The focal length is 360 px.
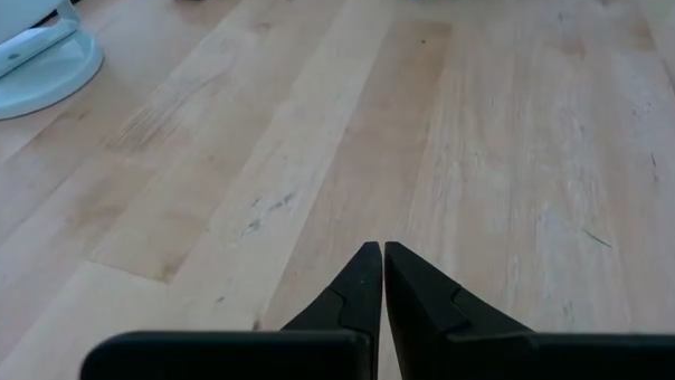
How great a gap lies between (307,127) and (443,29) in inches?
5.59

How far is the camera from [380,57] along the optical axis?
25.4 centimetres

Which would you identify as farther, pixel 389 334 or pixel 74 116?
pixel 74 116

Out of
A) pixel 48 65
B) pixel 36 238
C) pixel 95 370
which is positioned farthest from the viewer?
pixel 48 65

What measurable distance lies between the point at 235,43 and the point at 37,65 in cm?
13.6

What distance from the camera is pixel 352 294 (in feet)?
0.233

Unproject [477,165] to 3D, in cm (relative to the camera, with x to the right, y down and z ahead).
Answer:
(7.3, -1.3, 18.7)

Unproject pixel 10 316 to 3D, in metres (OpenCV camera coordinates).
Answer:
(-0.136, 0.053, 0.153)

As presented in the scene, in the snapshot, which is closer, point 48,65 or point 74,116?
point 74,116

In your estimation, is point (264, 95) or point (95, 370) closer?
point (95, 370)

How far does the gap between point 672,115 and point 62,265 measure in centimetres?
32.8

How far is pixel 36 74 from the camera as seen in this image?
0.824 ft

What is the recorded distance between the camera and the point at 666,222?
159mm

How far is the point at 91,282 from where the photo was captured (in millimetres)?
160

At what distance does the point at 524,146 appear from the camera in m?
0.193

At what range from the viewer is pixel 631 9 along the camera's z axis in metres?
0.274

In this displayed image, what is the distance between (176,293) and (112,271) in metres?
0.034

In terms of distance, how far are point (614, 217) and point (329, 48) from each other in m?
0.205

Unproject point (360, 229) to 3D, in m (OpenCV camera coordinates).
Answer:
(0.011, 0.018, 0.168)

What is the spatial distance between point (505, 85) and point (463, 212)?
4.21 inches

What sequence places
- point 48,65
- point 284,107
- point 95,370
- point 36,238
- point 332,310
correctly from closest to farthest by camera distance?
point 95,370 → point 332,310 → point 36,238 → point 284,107 → point 48,65

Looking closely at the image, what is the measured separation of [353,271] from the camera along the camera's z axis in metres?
0.083

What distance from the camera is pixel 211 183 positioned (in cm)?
19.2
